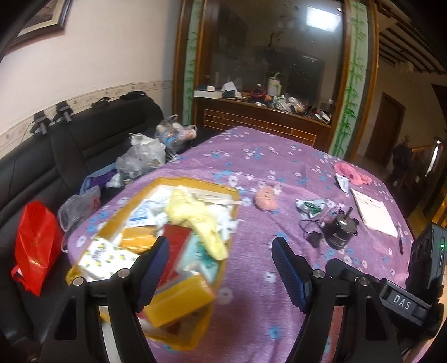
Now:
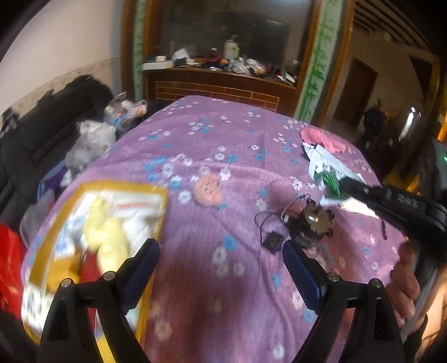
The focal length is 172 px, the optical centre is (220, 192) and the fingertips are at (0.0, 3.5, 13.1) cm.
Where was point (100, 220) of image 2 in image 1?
[186, 201]
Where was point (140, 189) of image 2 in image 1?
[214, 189]
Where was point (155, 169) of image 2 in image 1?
[222, 179]
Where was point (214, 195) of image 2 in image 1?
[271, 202]
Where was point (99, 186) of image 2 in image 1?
[176, 181]
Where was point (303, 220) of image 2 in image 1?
[336, 222]
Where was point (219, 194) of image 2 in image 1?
[273, 202]
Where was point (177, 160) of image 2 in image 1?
[240, 174]
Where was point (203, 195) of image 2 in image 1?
[263, 200]
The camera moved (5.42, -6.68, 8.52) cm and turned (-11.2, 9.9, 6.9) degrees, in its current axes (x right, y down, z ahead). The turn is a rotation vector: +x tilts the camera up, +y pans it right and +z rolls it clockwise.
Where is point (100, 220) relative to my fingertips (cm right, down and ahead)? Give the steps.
Match in image 1: (186, 201)
Lens distortion: too large to triangulate
Depth by eye ≈ 18.0 cm
Right of the camera ≈ -15.5 cm
Down from the camera ≈ 3.5 cm
From the fingertips = (right, down, depth) - fingertips = (-15.5, 3.5, 18.0) - (0.0, 3.5, 13.1) = (-15.5, 0.0, 4.9) cm
Would closing now pinch that exact spot? no
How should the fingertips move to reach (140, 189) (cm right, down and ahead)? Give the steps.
Match in image 1: (214, 189)
Lens distortion: too large to triangulate
Depth by eye ≈ 25.7 cm
Right of the camera ≈ -13.0 cm
Down from the camera ≈ -0.5 cm
From the fingertips = (right, down, depth) - fingertips = (-13.0, -0.5, 25.7) - (0.0, 3.5, 13.1) = (-13.0, -4.0, 12.6) cm
Would closing now pinch that exact spot? no
